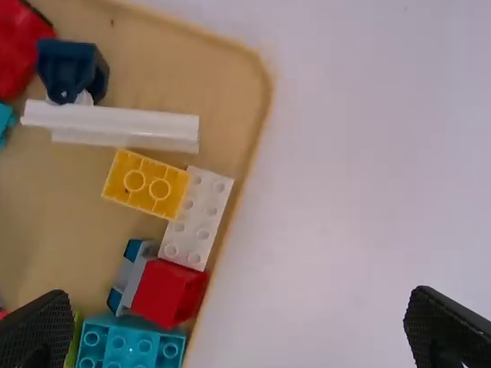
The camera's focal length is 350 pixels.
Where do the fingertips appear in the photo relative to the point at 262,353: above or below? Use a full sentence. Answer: The fingertips appear above the point at 262,353 in the photo.
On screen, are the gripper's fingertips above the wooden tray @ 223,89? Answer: No.
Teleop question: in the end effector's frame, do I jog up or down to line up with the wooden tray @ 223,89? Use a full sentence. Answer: To aim directly at the wooden tray @ 223,89, the end effector must shift, in its own frame, up.
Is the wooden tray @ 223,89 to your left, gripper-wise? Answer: yes
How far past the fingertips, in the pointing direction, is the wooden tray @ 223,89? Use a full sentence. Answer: Along where the gripper points, the separation between its tips and the wooden tray @ 223,89 is 0.175 m.
